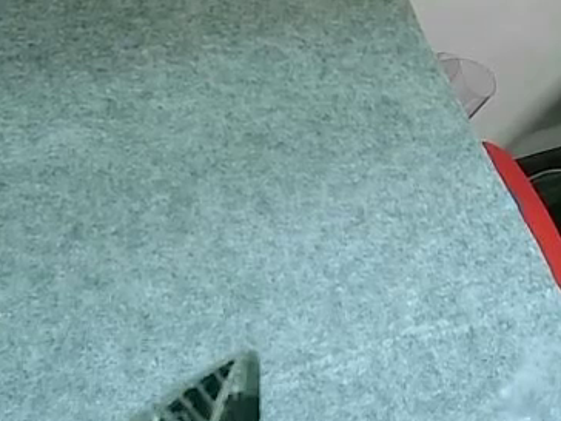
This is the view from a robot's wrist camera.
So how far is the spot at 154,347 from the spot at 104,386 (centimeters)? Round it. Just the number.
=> 3
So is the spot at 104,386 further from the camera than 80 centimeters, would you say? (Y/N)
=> N
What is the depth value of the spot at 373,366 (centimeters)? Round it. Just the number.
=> 37
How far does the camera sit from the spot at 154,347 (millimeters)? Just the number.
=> 343
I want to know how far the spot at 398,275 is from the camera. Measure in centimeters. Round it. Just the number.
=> 40
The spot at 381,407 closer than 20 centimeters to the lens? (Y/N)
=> N
